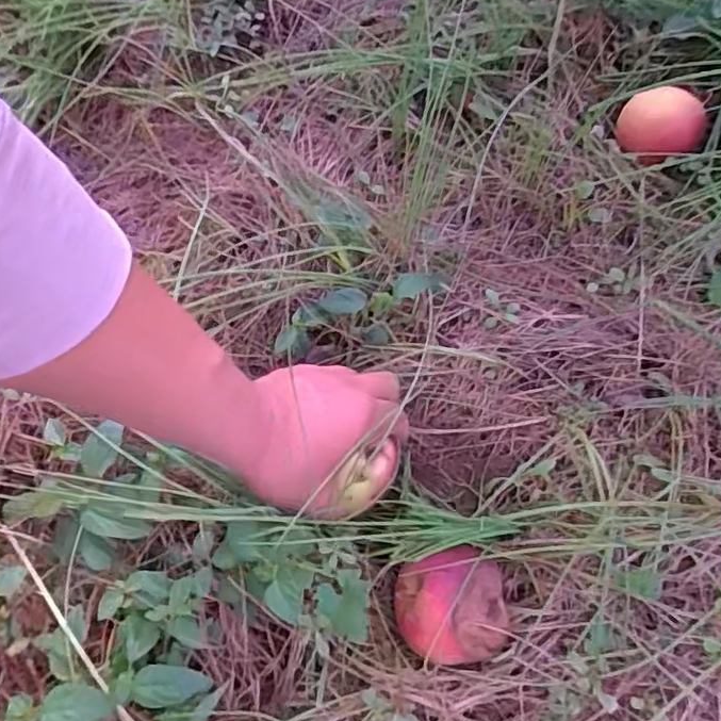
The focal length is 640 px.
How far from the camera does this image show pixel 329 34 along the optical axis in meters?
0.650

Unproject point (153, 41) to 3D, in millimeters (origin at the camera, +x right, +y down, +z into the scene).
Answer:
(-206, -319, 634)

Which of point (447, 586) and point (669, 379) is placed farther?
point (669, 379)

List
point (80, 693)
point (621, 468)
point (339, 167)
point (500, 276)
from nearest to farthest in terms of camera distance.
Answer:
point (80, 693) < point (621, 468) < point (500, 276) < point (339, 167)

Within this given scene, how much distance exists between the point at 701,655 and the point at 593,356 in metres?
0.228

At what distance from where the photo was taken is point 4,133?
231 millimetres

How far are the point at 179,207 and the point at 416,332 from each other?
0.265 m

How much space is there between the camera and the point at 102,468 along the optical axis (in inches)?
17.99

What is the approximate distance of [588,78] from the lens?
0.591 m

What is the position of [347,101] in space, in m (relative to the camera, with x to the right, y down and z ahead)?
(-0.013, -0.255, 0.626)

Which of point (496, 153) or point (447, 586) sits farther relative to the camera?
point (496, 153)

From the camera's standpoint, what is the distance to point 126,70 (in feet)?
2.177

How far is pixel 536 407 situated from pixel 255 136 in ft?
1.205

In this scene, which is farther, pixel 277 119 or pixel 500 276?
pixel 277 119

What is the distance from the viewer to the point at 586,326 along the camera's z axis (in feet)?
1.735

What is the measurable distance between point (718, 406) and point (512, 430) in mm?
156

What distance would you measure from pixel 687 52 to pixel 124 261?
0.541 metres

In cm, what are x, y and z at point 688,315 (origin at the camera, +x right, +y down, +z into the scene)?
(26.9, -3.7, 52.4)

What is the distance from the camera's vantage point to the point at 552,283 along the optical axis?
55.8cm

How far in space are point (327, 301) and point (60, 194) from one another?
26.9 centimetres

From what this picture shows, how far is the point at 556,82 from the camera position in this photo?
1.923ft

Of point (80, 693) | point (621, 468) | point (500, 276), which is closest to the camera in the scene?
point (80, 693)

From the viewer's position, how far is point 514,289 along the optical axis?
553 millimetres
